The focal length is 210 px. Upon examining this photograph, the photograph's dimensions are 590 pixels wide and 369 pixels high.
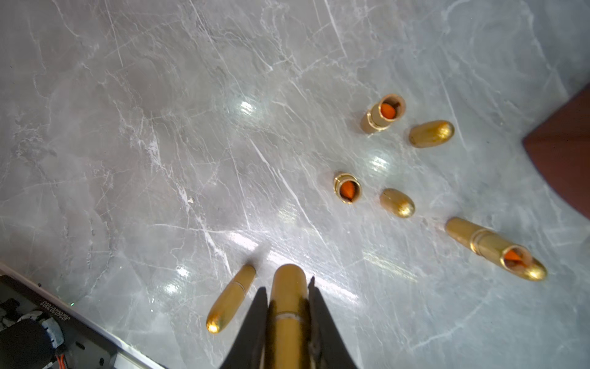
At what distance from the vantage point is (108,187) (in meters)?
0.242

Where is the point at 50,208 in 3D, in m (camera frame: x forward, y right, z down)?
(0.260, -0.301, 0.034)

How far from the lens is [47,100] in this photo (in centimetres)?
24.7

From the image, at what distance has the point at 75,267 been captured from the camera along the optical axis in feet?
0.858

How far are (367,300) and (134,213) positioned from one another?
0.883 feet

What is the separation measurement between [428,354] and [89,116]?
0.429 metres

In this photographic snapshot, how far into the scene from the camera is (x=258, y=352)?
0.067 metres

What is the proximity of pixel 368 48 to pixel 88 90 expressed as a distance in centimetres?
30.4

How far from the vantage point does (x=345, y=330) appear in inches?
8.20

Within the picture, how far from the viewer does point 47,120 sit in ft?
0.819

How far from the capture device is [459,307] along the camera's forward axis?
0.188m

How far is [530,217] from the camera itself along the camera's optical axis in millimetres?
173

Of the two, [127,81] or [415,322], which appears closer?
[415,322]

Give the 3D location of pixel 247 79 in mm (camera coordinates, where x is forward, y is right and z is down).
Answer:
(204, -41, -92)

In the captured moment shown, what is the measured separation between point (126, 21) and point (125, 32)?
0.42 inches

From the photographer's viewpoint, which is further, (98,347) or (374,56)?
(98,347)

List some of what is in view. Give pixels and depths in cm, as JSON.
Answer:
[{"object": "closed gold lipstick", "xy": [287, 306], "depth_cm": 8.5}]
